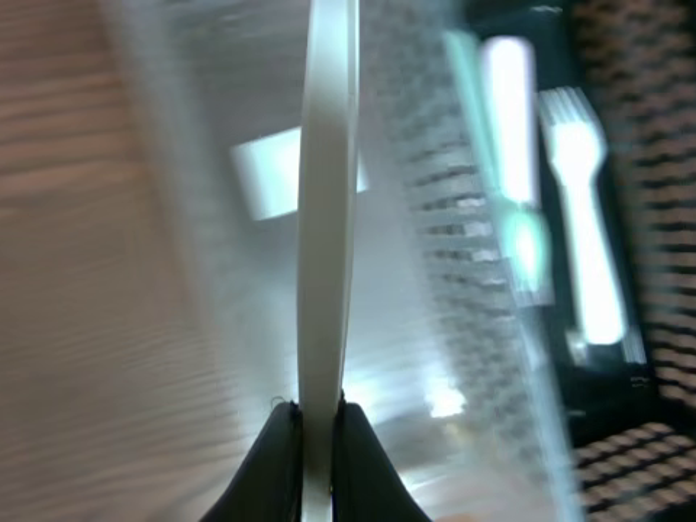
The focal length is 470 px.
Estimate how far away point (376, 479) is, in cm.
6.3
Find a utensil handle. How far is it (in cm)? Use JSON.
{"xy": [595, 284], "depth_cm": 29.0}
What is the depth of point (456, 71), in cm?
18.7
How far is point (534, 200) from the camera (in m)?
0.28
